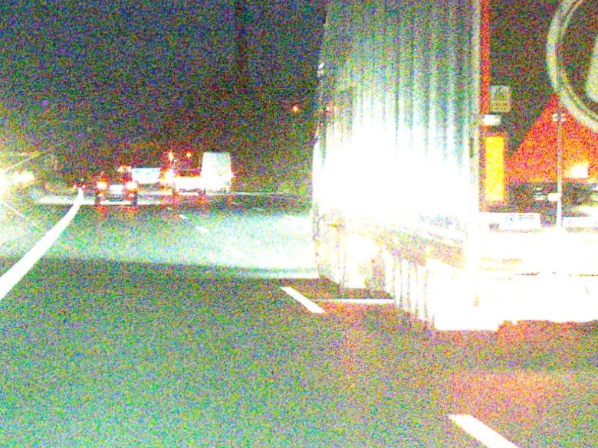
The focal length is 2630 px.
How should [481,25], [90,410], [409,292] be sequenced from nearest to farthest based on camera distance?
[90,410], [481,25], [409,292]

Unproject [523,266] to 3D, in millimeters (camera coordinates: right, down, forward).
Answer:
(1626, 305, 19211)

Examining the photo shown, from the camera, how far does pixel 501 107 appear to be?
19661mm

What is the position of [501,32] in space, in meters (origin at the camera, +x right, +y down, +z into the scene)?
(1.51, -1.42, 19.72)

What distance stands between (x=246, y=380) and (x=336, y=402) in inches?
70.5

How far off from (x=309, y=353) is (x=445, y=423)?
20.6ft

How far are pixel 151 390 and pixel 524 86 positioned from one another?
3.46 m

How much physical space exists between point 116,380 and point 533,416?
384 centimetres

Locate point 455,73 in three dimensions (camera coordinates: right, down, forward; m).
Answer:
(1.35, -1.29, 22.89)

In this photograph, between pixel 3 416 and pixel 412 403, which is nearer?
pixel 3 416

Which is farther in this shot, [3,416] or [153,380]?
[153,380]

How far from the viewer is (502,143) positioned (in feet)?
64.0

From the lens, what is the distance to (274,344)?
2368 centimetres

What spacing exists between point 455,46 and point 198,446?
869 cm

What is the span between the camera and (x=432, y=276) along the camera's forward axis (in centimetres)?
2513

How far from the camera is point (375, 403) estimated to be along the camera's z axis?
1787cm

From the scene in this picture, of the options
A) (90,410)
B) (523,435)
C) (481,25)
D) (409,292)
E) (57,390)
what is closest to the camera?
(523,435)

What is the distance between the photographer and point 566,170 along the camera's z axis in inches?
758

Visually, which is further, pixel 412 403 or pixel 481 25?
pixel 481 25

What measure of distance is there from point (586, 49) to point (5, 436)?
611cm

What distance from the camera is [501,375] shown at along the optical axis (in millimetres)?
20071

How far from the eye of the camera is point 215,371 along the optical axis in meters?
20.5

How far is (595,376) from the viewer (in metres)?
20.0
